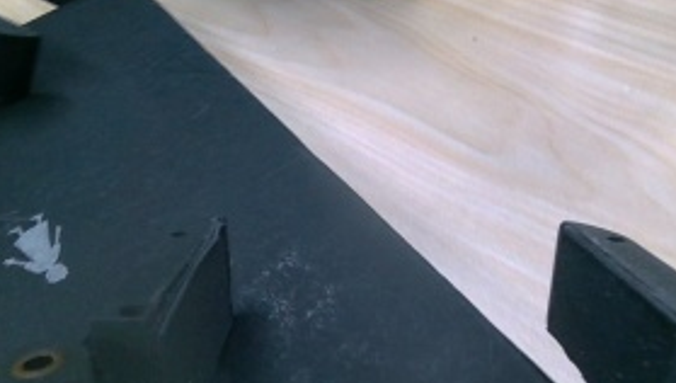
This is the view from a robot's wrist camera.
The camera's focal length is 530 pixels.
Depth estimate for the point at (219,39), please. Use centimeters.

From the viewpoint of this photo, the point at (219,39) is 23.2 centimeters away.

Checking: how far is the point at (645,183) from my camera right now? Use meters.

Relative to the camera, the point at (645,183) sits at a depth of 0.152 meters.

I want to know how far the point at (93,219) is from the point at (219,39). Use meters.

The point at (93,219) and the point at (219,39) sit about 0.128 meters from each other.

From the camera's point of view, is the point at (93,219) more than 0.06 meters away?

Yep

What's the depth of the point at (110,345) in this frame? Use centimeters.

Measured from the camera, the point at (110,345) is 6.3 centimeters away.

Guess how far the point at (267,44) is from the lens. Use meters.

The range from the camera to the point at (267,44) is 0.224 meters.

